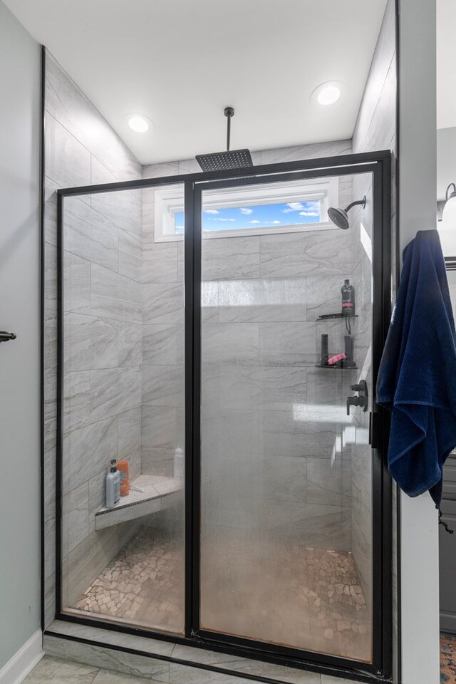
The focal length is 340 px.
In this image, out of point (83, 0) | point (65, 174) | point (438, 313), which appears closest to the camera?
point (438, 313)

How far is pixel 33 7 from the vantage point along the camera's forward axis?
130 cm

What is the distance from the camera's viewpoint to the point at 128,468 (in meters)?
1.60

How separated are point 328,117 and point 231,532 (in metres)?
2.18

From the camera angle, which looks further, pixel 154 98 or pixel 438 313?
pixel 154 98

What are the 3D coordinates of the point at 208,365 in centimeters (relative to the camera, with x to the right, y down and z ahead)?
(-8, 10, 142)

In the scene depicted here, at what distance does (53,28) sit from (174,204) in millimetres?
840

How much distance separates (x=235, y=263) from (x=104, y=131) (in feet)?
4.12

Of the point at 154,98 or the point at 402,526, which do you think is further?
the point at 154,98

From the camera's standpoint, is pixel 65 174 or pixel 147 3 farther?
pixel 65 174

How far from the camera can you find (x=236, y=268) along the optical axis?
55.2 inches

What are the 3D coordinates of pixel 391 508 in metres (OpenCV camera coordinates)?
(0.60, 0.61, 1.24)

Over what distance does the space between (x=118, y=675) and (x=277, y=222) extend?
6.42 ft

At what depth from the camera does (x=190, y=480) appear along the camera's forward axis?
4.64 ft

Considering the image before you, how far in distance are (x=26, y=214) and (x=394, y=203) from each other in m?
1.46

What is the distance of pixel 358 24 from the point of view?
4.46 ft

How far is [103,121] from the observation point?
6.29ft

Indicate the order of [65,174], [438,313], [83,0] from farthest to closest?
[65,174] → [83,0] → [438,313]

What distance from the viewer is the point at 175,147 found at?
2.18 meters

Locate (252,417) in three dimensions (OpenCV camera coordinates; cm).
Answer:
(10, 31, 139)

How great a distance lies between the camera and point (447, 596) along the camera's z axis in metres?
1.55

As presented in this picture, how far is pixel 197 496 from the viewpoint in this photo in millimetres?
1410

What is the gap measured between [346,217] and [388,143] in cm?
32
